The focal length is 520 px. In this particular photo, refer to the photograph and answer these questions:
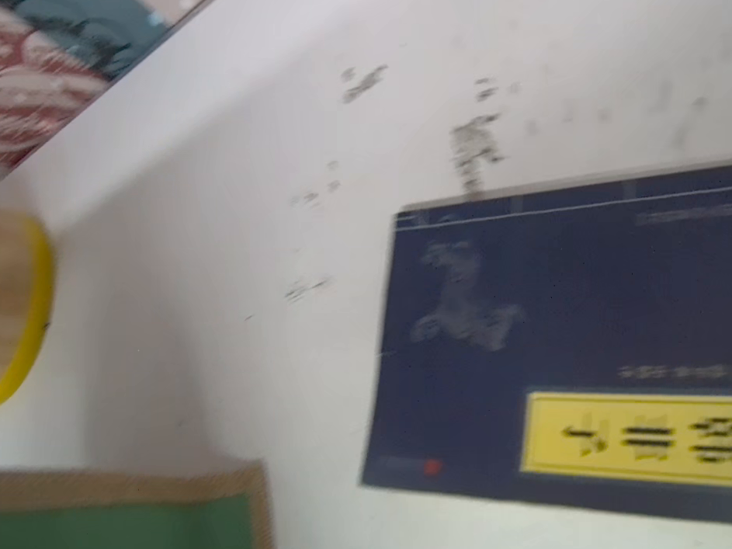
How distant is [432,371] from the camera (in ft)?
0.78

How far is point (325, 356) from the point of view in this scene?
11.56 inches

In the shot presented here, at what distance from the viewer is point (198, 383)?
0.34m

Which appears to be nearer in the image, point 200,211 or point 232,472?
point 232,472

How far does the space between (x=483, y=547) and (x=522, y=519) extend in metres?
0.02

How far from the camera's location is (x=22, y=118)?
1.806 feet

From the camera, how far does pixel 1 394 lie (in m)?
0.45

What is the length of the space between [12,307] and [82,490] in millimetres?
263

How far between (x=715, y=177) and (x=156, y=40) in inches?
18.39

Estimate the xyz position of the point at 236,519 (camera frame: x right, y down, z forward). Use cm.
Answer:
(-6.9, 12.5, 28.7)

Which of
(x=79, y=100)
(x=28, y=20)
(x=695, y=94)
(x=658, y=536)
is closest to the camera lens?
(x=658, y=536)

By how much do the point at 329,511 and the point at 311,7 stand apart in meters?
0.30

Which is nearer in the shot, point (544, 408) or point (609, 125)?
point (544, 408)

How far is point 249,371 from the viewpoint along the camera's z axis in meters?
0.32

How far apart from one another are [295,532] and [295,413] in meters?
0.06

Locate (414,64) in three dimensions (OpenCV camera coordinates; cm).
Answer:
(3.0, -11.1, 30.6)

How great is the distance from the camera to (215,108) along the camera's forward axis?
39.7cm

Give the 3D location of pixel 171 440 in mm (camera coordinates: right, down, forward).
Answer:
(-122, 101, 344)

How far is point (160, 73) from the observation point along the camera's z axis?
0.45 m

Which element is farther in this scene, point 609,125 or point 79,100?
point 79,100

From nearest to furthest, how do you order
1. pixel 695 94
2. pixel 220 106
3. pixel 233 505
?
1. pixel 695 94
2. pixel 233 505
3. pixel 220 106

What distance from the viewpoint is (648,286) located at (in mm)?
199

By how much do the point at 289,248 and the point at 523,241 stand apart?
0.15m
